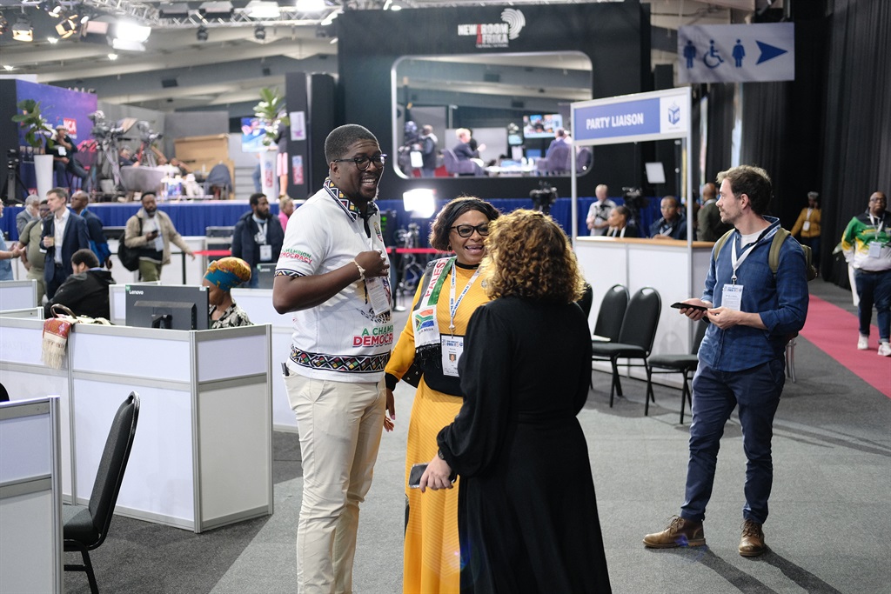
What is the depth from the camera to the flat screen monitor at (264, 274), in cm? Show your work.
Edge pixels: (265, 263), (265, 289)
Physical size parallel to the image plane: about 18.8 cm
Size in pixels = 289 - 263 = 26 px
Focal length: about 900 px
Depth = focal length * physical size / size in pixels = 900 * 18.8 / 26 = 650.8 cm
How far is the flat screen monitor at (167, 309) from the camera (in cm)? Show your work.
Edge pixels: (125, 304), (209, 309)
Physical size parallel to the image plane: about 37.9 cm
Size in pixels = sqrt((209 - 125)^2 + (309 - 304)^2) = 84 px
Depth = focal length * physical size / size in pixels = 900 * 37.9 / 84 = 406.1 cm
